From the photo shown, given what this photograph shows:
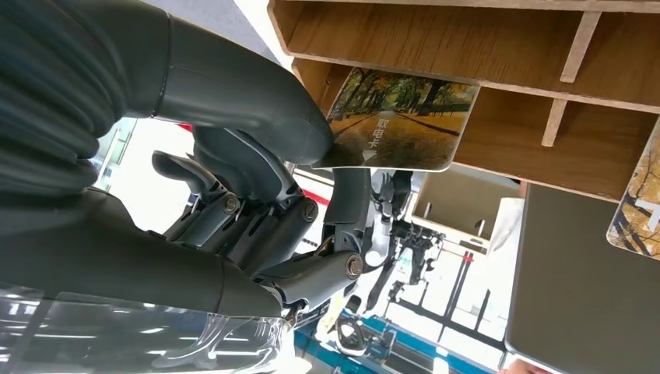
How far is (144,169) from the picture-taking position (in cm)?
309.4

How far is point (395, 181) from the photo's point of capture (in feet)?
6.78
